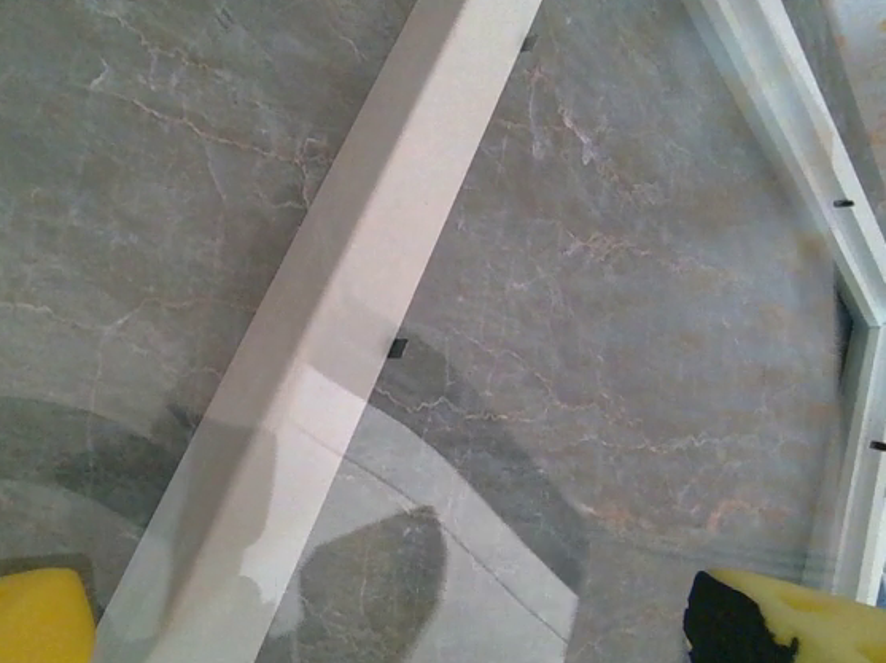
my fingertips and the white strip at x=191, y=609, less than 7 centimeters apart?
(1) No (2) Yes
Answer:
(2)
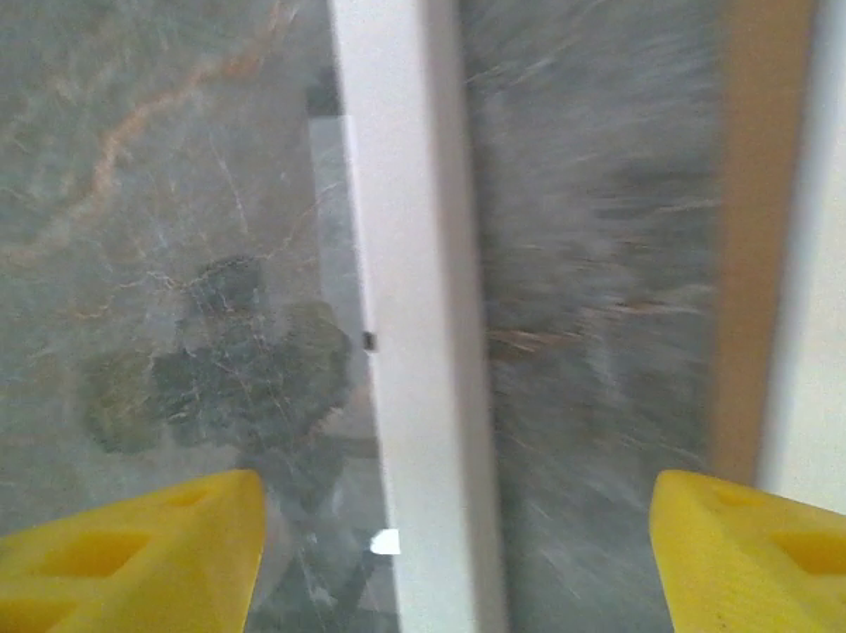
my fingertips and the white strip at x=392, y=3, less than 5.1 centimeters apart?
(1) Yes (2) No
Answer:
(2)
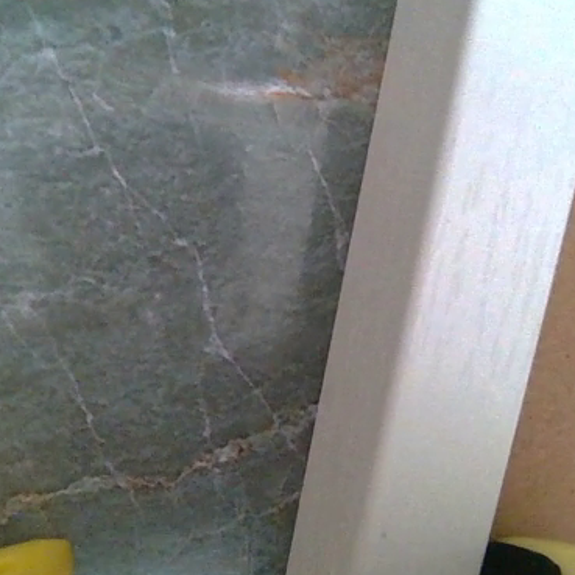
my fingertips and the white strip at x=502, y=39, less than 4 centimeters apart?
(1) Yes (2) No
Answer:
(2)
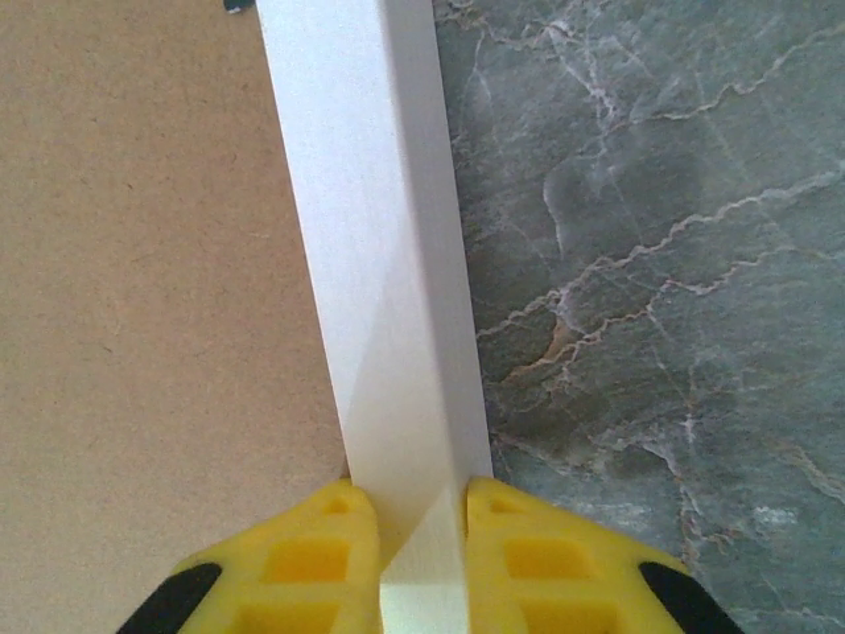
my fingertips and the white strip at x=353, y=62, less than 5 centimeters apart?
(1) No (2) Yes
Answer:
(1)
